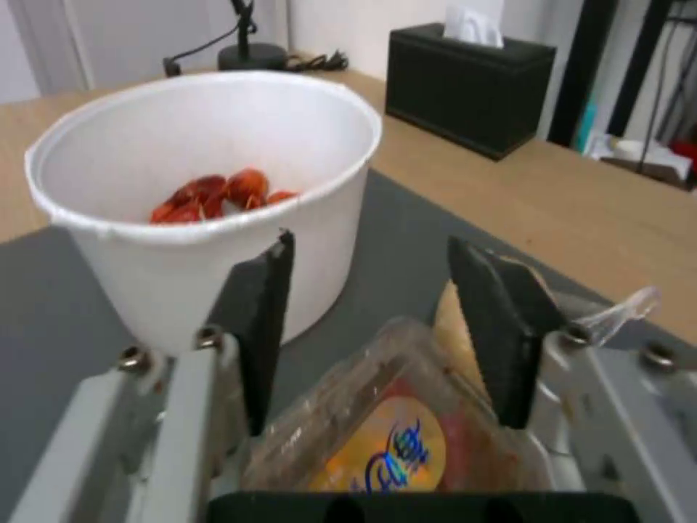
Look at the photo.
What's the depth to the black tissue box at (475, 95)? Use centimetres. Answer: 49.4cm
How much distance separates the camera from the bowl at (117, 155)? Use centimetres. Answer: 28.4cm
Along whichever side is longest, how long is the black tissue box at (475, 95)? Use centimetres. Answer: 23.8cm
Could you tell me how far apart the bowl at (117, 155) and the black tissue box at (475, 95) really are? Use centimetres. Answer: 43.7cm
